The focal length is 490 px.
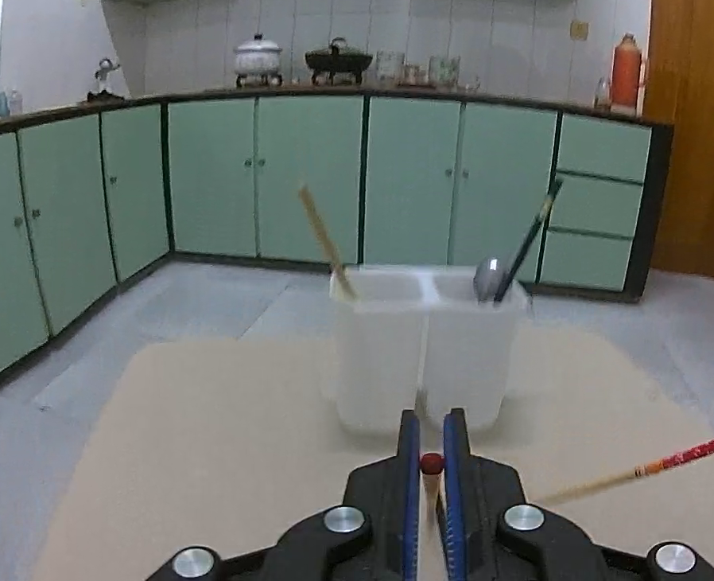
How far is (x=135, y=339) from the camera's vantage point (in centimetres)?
154.5

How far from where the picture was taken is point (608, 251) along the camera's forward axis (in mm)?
1743

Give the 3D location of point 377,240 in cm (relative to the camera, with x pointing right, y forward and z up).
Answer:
(8.1, 197.1, 20.1)

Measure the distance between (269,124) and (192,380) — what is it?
5.316 ft

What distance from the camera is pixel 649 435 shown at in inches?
14.65

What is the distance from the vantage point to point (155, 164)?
1.994 meters

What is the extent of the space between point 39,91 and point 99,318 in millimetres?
1092

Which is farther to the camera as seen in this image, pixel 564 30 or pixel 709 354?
pixel 564 30

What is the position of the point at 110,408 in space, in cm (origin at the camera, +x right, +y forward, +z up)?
(-24.0, 41.6, -11.0)

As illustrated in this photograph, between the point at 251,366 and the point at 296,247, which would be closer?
the point at 251,366

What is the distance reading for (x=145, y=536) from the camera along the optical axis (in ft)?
0.941

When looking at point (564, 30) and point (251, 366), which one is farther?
point (564, 30)

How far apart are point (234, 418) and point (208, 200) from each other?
1828mm

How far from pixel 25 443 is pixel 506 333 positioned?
1.259 metres

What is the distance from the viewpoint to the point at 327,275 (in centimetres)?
207.1

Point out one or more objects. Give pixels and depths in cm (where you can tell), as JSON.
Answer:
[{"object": "spoon", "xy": [490, 278], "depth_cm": 40.2}, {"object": "black chopstick", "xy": [533, 233], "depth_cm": 39.0}, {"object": "beige table", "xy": [192, 473], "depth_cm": 34.9}, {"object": "wooden chopstick", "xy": [320, 226]}]

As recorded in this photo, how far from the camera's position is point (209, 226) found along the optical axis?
6.992ft

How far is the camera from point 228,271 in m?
2.121
